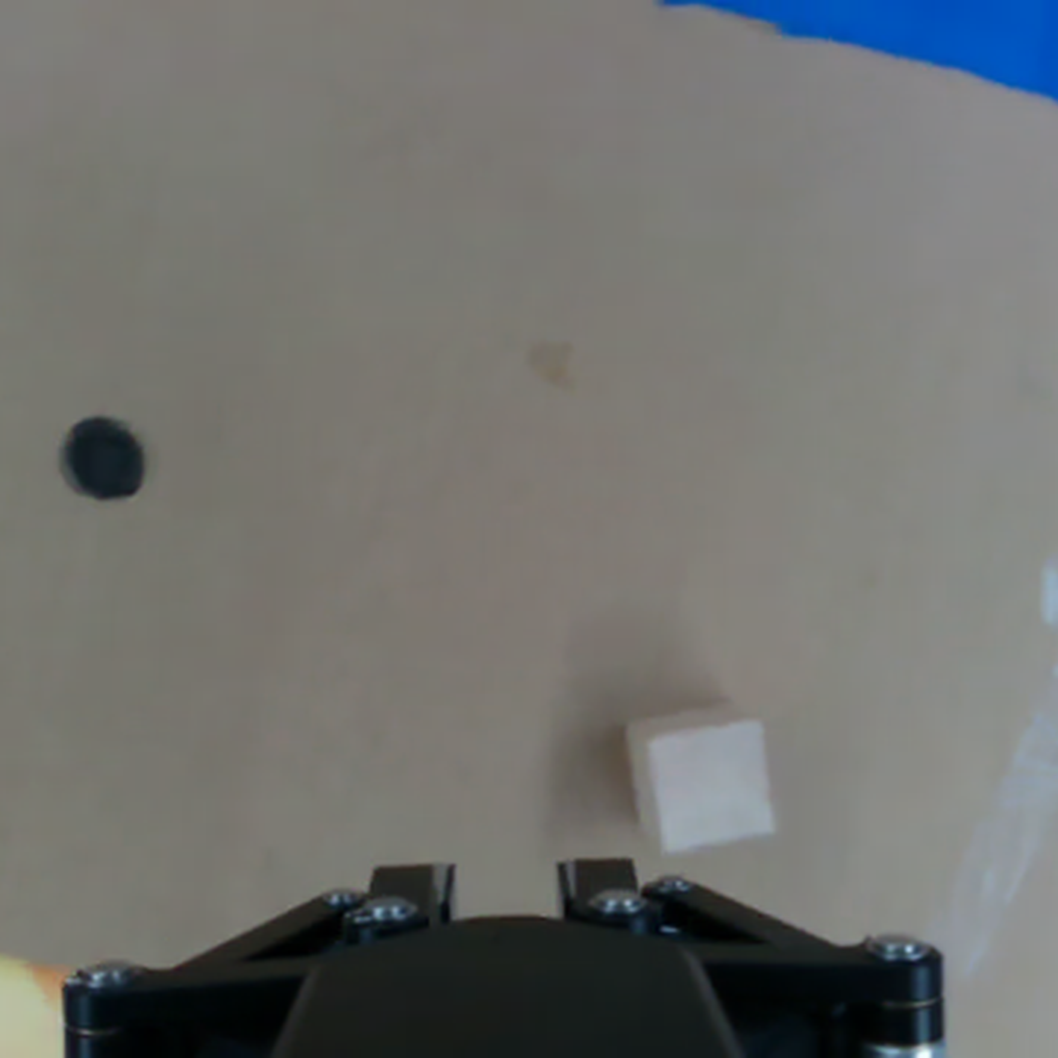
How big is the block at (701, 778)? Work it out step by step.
Actual size ≈ 3.6 cm
Opposite edges: (691, 712), (713, 845)
Size in the image = √((713 - 691)² + (845 - 712)²) = 135 px
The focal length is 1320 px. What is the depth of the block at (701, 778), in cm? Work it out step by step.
Distance from the camera = focal length × actual size / size in the image = 1320 × 3.6 / 135 = 35.2 cm
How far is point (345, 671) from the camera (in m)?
0.363
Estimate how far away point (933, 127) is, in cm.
37.7
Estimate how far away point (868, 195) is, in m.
0.376
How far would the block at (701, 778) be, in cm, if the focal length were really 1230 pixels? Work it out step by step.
Distance from the camera = focal length × actual size / size in the image = 1230 × 3.6 / 135 = 32.8 cm
